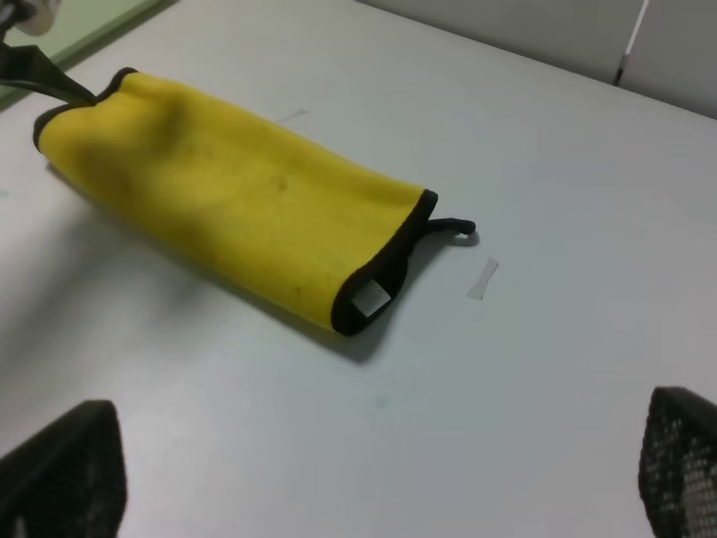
[request] How far do I need to slide sideways to line up with the towel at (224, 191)?
[reply] left 9.8 centimetres
[request] how far forward must the claw go to be level with the towel
[reply] 36.9 centimetres
